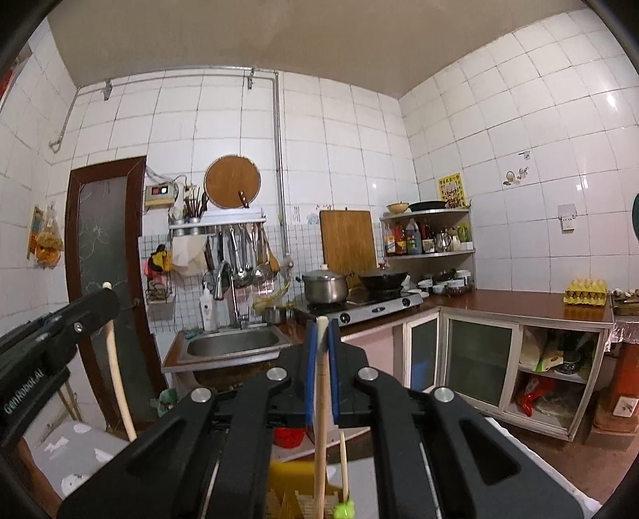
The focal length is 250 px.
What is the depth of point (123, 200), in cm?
114.2
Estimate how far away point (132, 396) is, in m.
1.102
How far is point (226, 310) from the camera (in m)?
1.395
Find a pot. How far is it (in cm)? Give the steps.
Location: (324, 287)
Endpoints: (304, 285), (346, 282)
Apparent size = sqrt((346 - 304)^2 + (285 - 282)^2) = 42 px
Physical size ≈ 22.6 cm
Depth = focal length * physical size / apparent size = 250 * 22.6 / 42 = 134.5 cm
